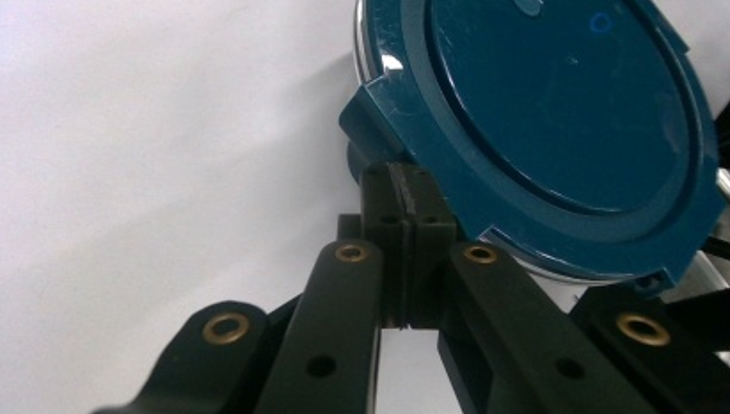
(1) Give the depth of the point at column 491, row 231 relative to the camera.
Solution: The camera is 103 millimeters from the point at column 491, row 231.
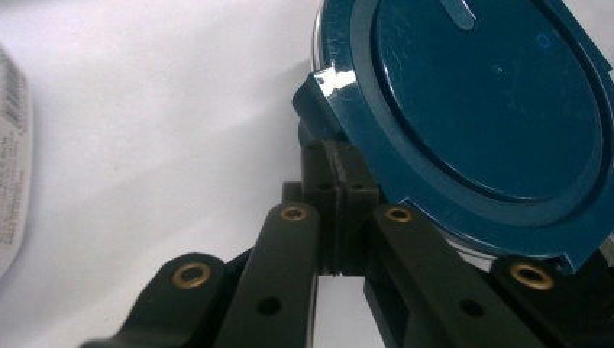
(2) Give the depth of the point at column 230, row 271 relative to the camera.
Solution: The camera is 68 millimeters from the point at column 230, row 271.
